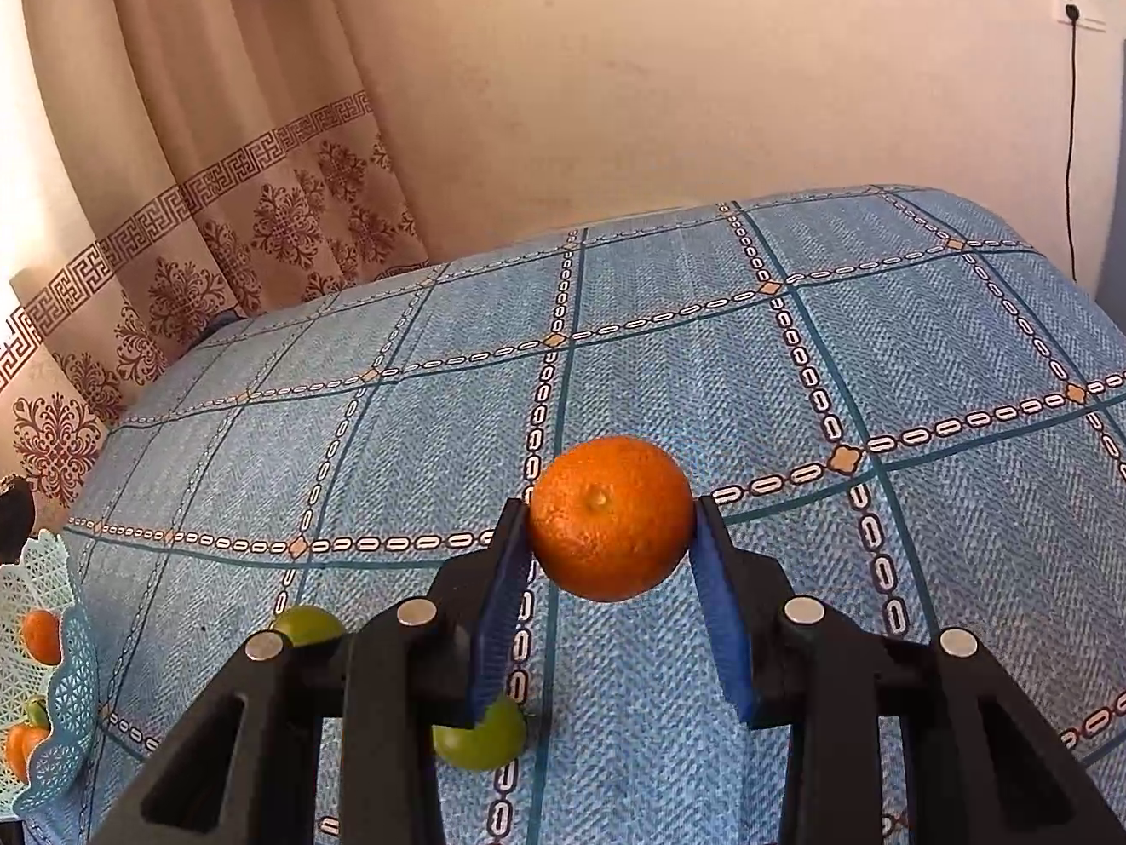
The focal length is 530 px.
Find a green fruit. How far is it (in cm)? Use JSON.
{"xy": [479, 748], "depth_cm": 12.1}
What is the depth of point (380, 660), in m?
0.063
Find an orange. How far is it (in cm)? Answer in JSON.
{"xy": [612, 506], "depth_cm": 10.5}
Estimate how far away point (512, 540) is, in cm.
10.1
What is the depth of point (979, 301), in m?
0.223
